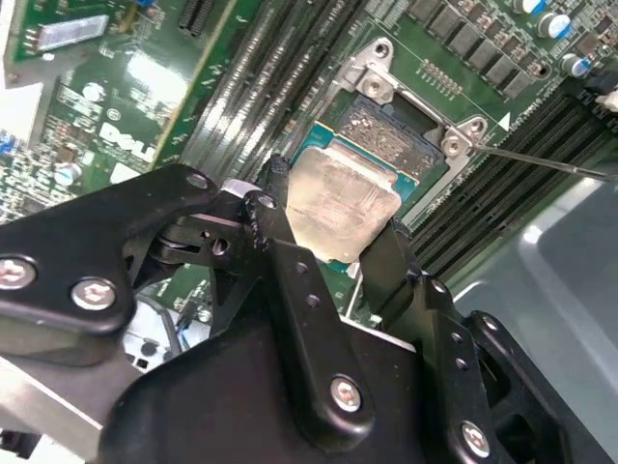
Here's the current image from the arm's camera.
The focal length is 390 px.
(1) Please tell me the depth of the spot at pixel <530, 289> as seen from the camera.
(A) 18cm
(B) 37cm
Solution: A
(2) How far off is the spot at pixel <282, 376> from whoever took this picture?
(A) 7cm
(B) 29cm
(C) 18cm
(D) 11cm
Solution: A
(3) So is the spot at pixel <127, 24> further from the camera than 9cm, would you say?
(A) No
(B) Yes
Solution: B
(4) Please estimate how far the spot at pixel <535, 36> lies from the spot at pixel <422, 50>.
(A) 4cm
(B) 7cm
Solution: A
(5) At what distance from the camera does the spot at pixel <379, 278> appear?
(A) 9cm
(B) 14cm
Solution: B
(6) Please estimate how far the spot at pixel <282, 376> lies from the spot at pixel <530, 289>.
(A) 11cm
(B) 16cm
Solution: B
